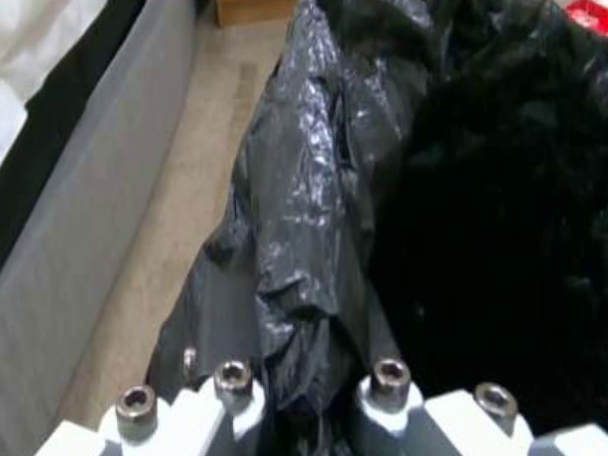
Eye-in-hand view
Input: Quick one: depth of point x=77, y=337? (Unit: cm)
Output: 61.1 centimetres
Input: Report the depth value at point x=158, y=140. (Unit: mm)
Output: 921 millimetres
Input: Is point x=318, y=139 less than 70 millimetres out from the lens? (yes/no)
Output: no
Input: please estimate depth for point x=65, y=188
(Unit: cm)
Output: 59.4 centimetres
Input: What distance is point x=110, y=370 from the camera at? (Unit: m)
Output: 0.631 metres
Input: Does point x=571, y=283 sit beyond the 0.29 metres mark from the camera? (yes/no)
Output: no
